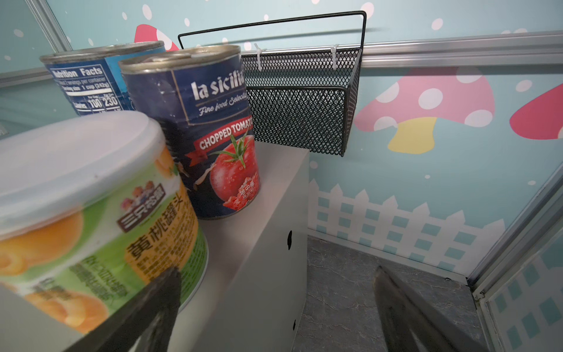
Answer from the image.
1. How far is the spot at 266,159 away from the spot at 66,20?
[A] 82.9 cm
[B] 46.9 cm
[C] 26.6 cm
A
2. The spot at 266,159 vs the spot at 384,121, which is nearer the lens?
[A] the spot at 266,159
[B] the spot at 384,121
A
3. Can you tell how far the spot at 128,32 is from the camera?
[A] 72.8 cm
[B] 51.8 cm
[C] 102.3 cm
B
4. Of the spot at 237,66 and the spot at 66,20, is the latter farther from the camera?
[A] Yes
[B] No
A
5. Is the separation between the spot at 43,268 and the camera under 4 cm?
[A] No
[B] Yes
A
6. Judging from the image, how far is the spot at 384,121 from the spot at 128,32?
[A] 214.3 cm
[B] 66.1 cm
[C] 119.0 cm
B
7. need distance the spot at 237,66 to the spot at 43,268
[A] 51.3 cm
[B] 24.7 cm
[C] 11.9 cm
C
